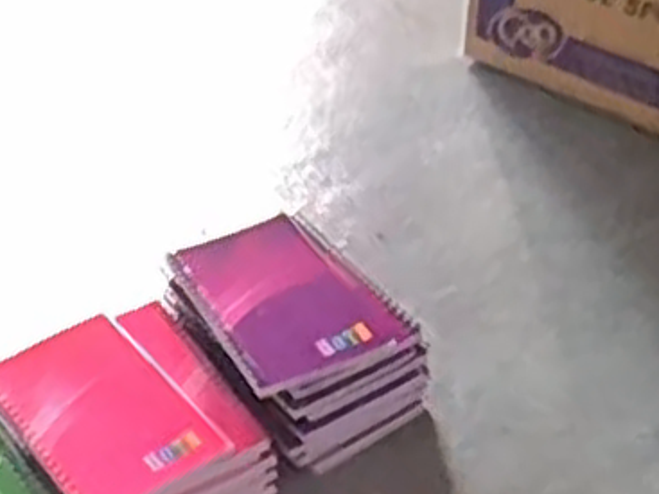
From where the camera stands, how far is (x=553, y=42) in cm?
95.0

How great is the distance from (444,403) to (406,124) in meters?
0.30

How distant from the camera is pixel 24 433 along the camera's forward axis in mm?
614

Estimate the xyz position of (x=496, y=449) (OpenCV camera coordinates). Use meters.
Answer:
(0.092, 0.113, 0.669)

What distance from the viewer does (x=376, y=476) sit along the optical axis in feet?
2.14

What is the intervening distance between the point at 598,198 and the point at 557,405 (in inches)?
8.02

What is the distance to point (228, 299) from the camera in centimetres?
67.4

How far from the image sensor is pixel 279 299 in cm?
66.7

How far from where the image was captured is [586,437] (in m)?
0.68

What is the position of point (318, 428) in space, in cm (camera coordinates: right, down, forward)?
(-0.6, 9.6, 63.5)

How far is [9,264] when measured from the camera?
788 millimetres

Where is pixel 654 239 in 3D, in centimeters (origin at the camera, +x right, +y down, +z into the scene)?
(21.8, -0.4, 82.3)

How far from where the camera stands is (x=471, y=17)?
0.98 metres

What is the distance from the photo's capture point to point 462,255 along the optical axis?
0.80m

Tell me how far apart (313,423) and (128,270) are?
17.1 cm

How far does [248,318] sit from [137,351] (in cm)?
6.4
